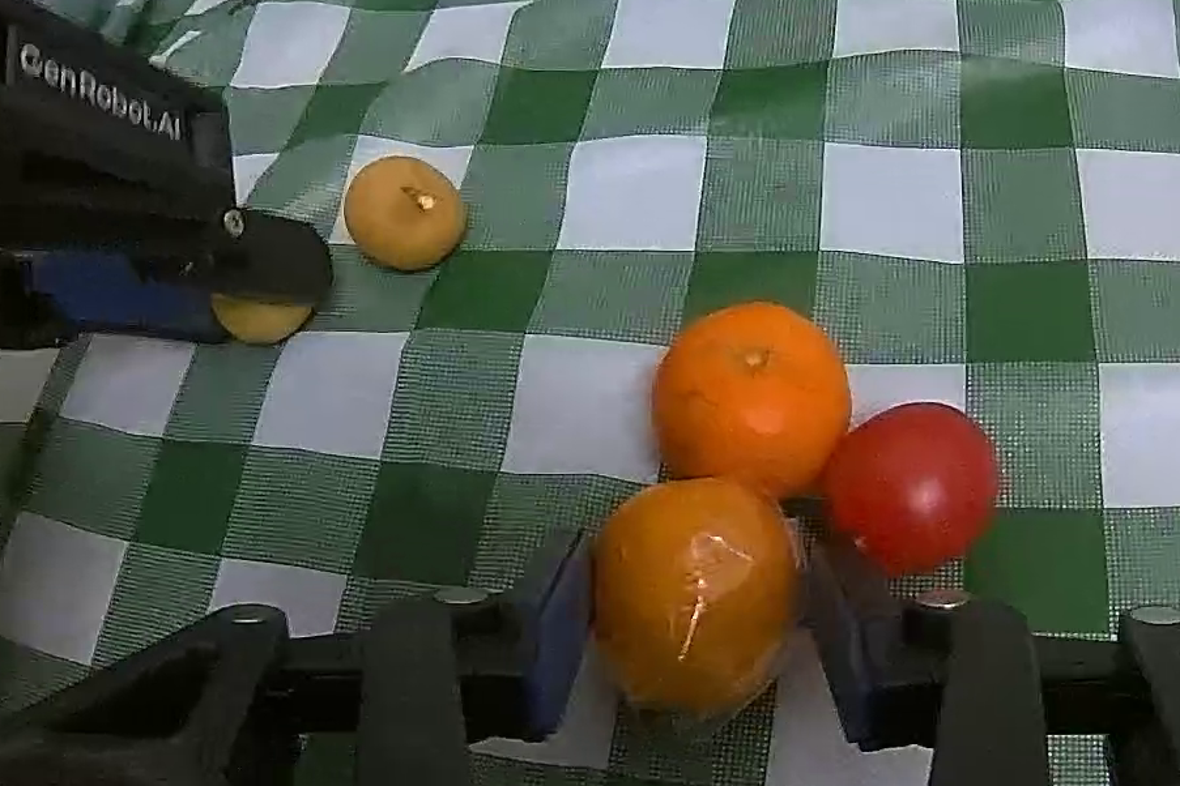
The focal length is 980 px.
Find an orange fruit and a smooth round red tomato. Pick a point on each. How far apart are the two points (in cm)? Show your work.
Orange fruit: pixel (752, 389), depth ~ 17.2 cm
Smooth round red tomato: pixel (911, 485), depth ~ 16.4 cm
Offset across the image ~ 3.2 cm
Depth offset = 17.2 - 16.4 = 0.8 cm
Total distance = sqrt(offset across the image**2 + depth offset**2) = sqrt(3.2**2 + 0.8**2) = 3.3 cm
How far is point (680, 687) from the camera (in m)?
0.130
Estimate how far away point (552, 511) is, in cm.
18.8
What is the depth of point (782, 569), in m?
0.136
